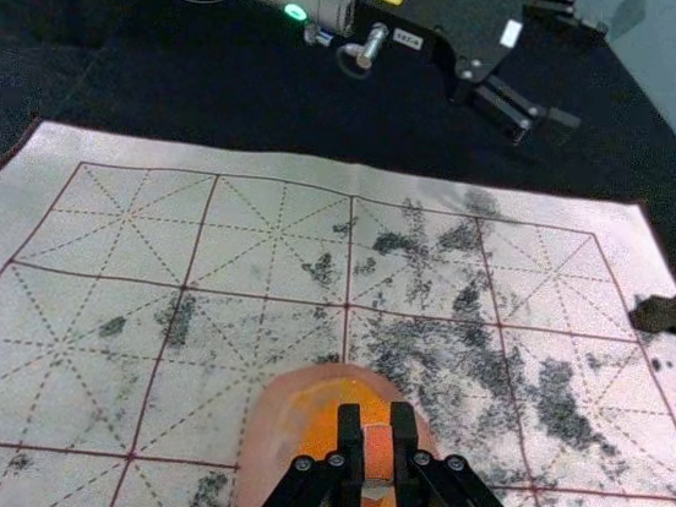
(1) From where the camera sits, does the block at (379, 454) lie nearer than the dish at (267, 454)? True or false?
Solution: true
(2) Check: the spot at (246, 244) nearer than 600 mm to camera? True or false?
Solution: true
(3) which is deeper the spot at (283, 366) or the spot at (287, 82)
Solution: the spot at (287, 82)
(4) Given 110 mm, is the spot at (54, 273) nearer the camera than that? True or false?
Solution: false
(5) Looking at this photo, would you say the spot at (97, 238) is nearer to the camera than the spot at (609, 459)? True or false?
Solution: false
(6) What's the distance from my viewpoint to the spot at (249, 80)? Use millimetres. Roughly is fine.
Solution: 449 mm
